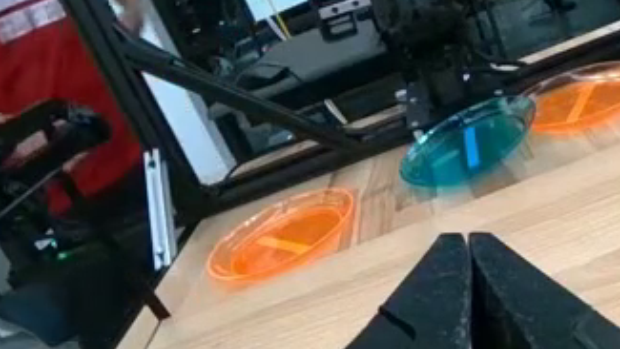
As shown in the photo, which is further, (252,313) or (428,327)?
(252,313)

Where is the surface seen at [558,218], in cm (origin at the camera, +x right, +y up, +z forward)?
(15.5, -2.8, 36.8)

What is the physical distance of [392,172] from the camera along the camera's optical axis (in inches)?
27.60

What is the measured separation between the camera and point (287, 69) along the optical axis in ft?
3.87

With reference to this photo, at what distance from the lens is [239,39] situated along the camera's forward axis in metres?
3.72

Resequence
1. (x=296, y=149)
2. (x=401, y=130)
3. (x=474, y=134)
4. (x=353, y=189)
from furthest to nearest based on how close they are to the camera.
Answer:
(x=296, y=149)
(x=401, y=130)
(x=353, y=189)
(x=474, y=134)

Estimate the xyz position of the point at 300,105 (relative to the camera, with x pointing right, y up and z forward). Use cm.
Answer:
(-1.3, 12.7, 114.9)

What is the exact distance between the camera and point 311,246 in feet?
1.99

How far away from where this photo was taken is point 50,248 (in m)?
0.92

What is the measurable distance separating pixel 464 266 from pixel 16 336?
6.277ft

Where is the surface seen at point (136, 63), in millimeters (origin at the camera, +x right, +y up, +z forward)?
(-204, 134, 780)

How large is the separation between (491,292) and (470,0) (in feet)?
1.80

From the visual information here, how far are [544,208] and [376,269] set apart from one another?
4.67 inches

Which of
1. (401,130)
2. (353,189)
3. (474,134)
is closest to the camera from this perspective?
(474,134)

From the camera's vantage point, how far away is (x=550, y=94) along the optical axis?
2.262 feet

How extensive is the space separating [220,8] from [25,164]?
2926 mm

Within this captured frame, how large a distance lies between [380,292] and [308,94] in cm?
78.6

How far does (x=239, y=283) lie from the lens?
0.61 m

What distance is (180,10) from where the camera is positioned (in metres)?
3.76

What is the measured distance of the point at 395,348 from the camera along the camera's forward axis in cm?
6.5

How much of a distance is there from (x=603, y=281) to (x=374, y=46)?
2.918 feet

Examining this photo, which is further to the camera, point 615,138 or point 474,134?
point 474,134

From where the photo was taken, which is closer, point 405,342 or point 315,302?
point 405,342
